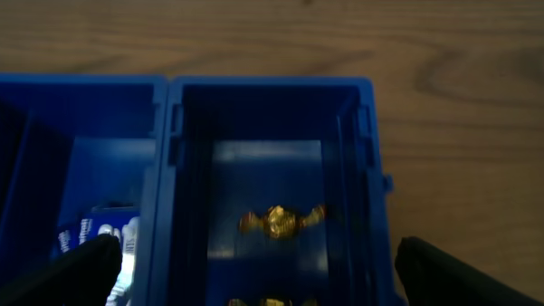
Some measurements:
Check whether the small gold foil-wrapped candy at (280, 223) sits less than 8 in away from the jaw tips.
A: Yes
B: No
A
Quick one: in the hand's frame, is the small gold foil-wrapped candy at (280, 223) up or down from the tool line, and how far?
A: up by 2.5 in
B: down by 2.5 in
B
